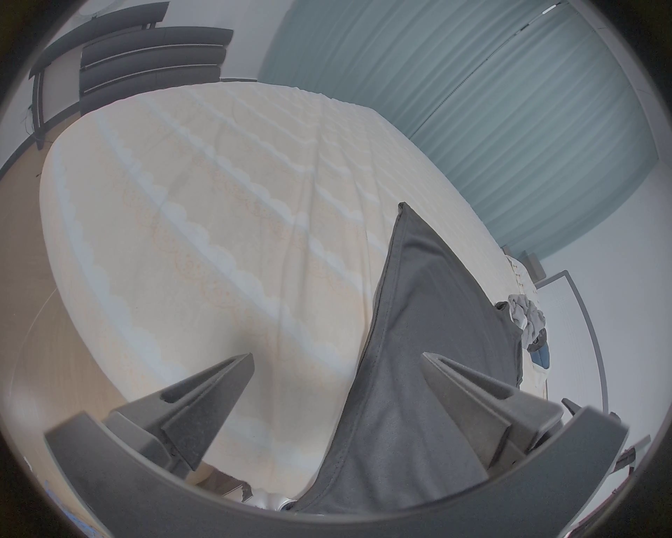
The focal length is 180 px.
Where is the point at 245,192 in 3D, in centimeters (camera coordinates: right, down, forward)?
(-8.4, -7.3, 15.5)

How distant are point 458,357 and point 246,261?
282 millimetres

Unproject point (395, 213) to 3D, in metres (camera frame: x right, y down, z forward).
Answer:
(0.105, -0.095, 0.295)

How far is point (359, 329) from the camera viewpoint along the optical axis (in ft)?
0.516

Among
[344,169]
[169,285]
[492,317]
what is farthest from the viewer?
[492,317]

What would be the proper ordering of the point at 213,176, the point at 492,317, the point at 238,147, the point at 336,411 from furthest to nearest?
the point at 492,317, the point at 238,147, the point at 213,176, the point at 336,411

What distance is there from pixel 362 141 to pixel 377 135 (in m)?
0.200

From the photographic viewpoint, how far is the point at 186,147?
139mm

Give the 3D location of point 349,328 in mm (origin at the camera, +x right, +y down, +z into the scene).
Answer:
(13, 51, 152)

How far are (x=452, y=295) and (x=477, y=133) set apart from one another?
1.515 metres

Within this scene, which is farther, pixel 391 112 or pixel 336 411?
pixel 391 112

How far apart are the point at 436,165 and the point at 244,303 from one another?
5.467 feet

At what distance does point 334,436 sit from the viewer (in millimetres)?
104

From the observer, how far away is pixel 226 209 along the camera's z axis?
0.137 meters

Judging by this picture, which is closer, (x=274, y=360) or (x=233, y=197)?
(x=274, y=360)

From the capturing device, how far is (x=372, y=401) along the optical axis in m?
0.128

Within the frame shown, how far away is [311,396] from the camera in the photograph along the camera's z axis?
111 mm

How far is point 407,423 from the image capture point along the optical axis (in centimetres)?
13.1

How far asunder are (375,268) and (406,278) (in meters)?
0.047

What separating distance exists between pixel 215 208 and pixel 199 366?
11.9 centimetres

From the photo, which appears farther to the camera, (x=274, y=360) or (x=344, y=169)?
(x=344, y=169)

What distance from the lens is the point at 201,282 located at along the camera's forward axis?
0.105 meters

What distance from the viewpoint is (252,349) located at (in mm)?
106
